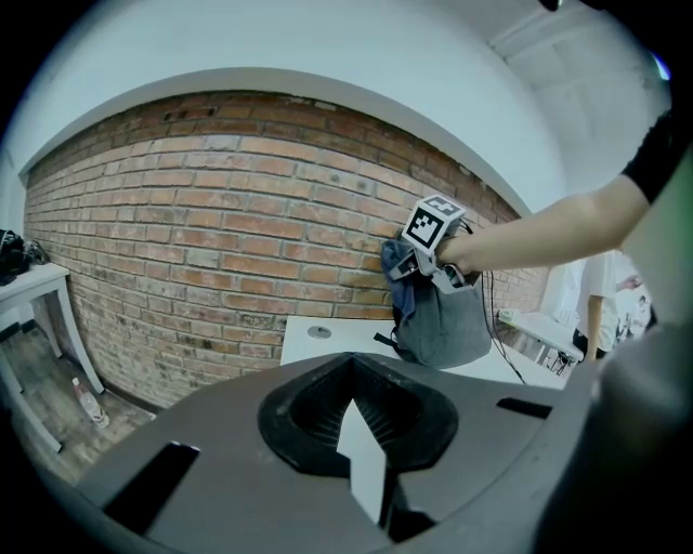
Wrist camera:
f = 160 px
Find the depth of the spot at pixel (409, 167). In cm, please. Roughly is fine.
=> 49 cm
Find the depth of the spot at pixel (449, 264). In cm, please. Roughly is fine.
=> 25 cm
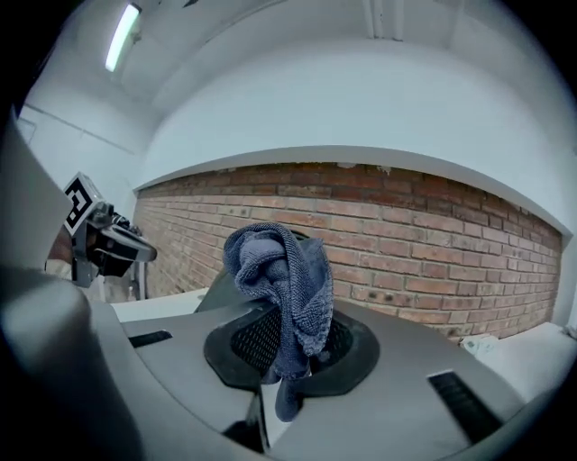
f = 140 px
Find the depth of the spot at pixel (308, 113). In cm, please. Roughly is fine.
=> 42 cm
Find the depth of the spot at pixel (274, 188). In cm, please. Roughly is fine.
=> 59 cm
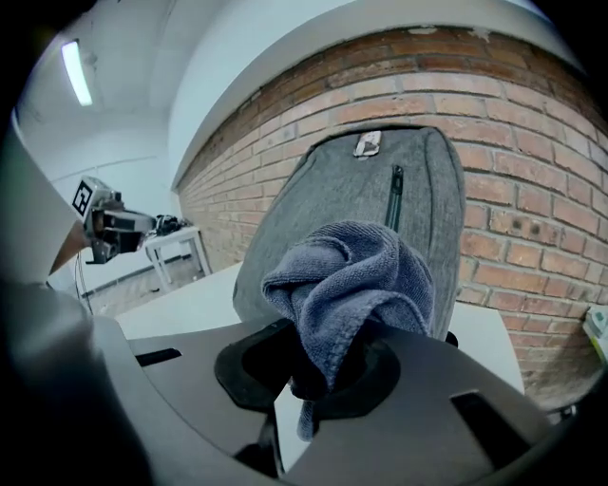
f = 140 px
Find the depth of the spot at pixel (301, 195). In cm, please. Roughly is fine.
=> 22 cm
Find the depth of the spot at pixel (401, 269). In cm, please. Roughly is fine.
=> 8 cm
